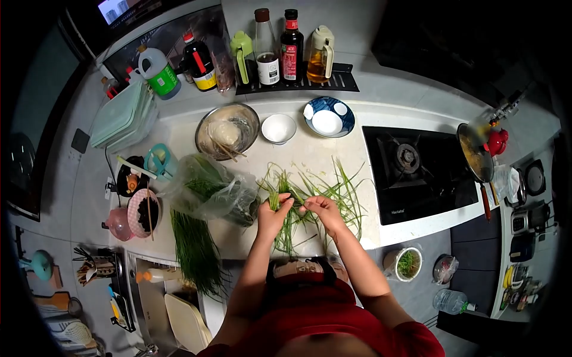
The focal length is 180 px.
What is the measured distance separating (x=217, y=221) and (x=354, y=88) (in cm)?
66.8

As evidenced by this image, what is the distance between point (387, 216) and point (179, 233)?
78.0 cm

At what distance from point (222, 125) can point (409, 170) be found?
0.790 meters

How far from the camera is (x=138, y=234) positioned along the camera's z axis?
1.780ft

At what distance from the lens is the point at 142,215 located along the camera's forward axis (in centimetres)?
59.6

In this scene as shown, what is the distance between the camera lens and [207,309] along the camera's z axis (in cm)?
52.1

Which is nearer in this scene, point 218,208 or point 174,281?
point 218,208

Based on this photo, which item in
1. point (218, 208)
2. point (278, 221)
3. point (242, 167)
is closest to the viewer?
point (278, 221)

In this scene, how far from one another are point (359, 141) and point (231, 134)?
0.532 m

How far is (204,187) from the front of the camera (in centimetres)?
60.0

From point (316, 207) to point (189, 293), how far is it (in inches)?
31.92

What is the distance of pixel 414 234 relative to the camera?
0.601 metres

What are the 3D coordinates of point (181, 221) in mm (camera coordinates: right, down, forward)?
(-381, 153, 578)

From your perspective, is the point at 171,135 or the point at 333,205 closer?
the point at 333,205

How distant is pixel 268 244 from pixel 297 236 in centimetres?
23.9

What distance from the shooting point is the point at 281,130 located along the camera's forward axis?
700 mm

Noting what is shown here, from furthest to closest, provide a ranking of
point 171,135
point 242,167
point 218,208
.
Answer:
point 171,135 → point 242,167 → point 218,208

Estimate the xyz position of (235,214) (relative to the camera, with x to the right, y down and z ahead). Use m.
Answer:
(-0.156, 0.105, 0.541)

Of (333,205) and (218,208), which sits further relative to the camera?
(218,208)

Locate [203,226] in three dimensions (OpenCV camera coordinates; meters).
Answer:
(-0.305, 0.171, 0.615)

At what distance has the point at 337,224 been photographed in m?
0.416

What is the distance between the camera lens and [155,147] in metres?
0.644

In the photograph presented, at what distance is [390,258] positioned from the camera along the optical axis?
4.036ft
